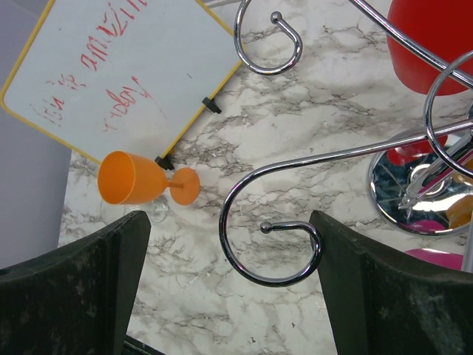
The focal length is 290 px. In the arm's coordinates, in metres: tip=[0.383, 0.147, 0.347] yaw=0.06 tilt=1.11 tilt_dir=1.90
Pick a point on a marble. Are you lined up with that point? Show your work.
Marble: at (342, 99)
Where the gripper would land, going straight down: (340, 224)
Offset right in the image: about 0.018 m
Offset up in the image: about 0.192 m
Image right, in the arm's axes = (cos(yaw), sin(yaw)) = (cos(0.06), sin(0.06)) = (0.998, 0.060)
Image up, in the arm's axes = (-sin(yaw), cos(yaw)) = (-0.060, 0.998)
Move = offset right * image right + offset up * image up = 0.018 * (0.998, 0.060) + 0.192 * (-0.060, 0.998) = (0.006, 0.193) m
New position = tip + move = (0.383, 0.147) + (0.006, 0.193) = (0.389, 0.340) m
Length of the move = sqrt(0.006^2 + 0.193^2) = 0.193 m
Lined up (within 0.02 m)? 0.193 >= 0.02, so no
